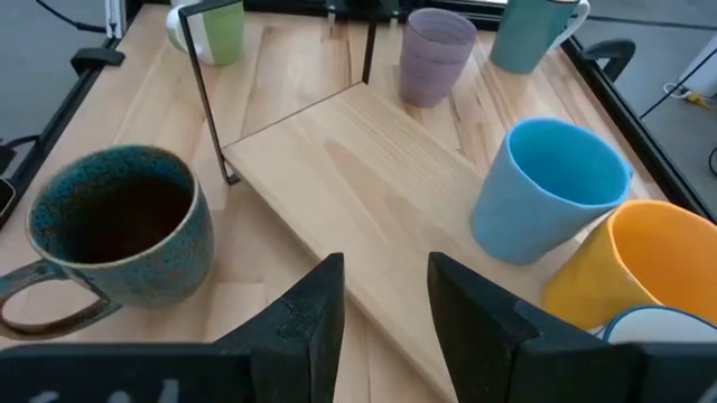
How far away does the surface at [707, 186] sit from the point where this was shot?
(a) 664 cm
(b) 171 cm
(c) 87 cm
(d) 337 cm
b
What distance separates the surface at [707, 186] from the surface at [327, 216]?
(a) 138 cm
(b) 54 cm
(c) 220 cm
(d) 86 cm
c
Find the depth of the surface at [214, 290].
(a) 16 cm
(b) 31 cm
b
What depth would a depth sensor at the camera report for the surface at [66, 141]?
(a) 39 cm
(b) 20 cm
a
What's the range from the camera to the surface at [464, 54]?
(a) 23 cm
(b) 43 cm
b
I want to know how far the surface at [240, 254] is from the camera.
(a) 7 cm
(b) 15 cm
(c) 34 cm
c
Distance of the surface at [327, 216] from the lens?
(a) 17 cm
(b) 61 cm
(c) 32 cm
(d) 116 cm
c
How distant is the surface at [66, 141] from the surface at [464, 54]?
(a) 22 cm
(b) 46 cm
b
